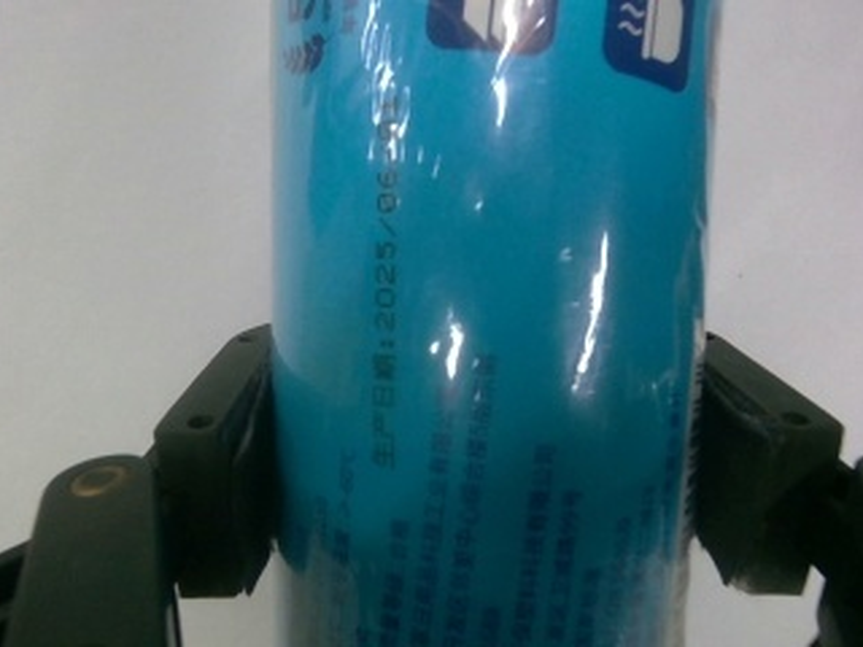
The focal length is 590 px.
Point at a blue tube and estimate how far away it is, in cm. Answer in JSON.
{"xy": [489, 125], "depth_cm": 5.9}
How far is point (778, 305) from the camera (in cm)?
22.2
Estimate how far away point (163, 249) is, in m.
0.185
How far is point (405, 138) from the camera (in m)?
0.061
